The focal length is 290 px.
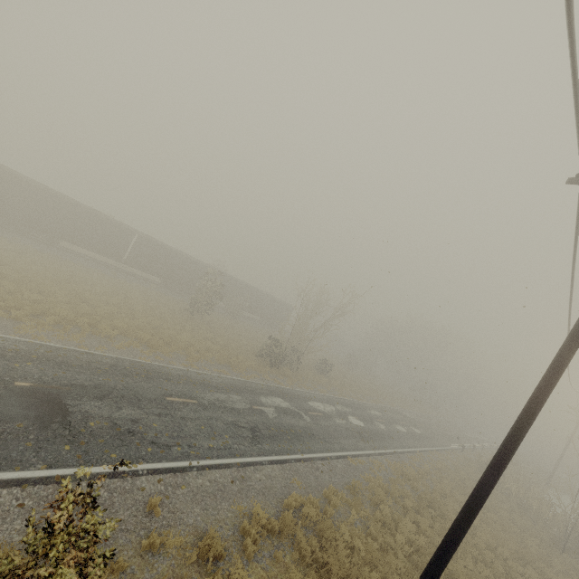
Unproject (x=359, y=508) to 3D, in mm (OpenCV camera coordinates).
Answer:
(2904, 9088, 11992)

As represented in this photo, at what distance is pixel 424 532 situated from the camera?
41.2ft

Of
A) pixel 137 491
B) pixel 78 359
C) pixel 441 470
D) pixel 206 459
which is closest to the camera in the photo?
pixel 137 491

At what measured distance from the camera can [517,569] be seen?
43.4 feet

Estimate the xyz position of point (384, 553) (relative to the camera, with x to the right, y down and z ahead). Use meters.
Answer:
(3.31, 9.14, 10.04)

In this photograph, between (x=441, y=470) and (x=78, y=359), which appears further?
(x=441, y=470)

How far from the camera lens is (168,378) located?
14.5m

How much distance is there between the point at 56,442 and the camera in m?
7.88

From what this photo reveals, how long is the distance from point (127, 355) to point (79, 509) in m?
9.41

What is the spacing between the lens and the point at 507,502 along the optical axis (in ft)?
73.4

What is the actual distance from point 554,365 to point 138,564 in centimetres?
960

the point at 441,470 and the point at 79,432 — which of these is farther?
the point at 441,470

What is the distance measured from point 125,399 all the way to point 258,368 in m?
13.4

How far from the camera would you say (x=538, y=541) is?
56.5 feet

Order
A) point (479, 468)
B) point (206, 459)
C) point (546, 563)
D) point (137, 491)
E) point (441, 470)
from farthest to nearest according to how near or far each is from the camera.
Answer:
point (479, 468) > point (441, 470) > point (546, 563) > point (206, 459) > point (137, 491)

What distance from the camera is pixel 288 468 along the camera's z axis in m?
12.5

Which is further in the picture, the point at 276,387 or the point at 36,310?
the point at 276,387

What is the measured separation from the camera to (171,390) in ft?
44.0
